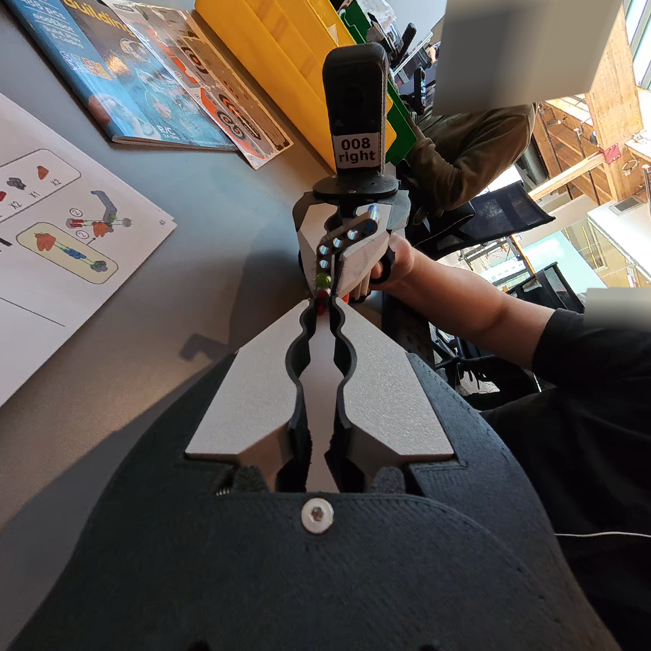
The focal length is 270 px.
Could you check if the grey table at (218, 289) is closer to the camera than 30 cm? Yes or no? Yes
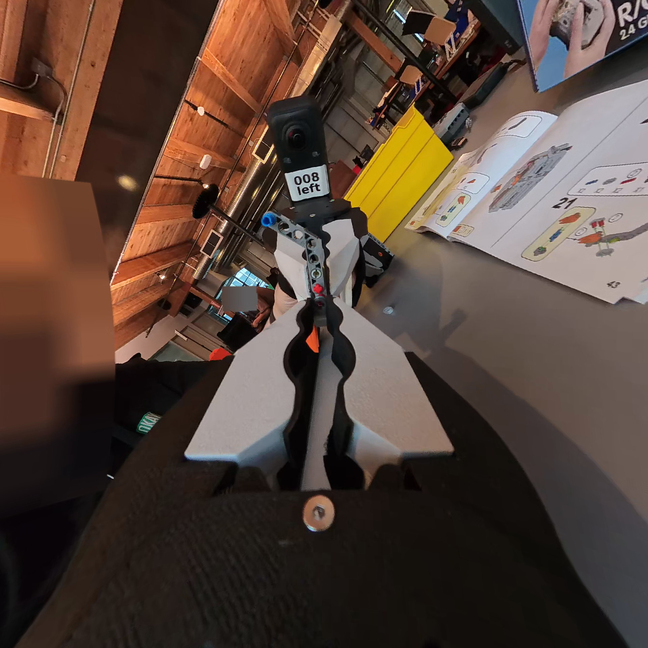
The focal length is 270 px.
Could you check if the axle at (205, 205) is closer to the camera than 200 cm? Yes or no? No
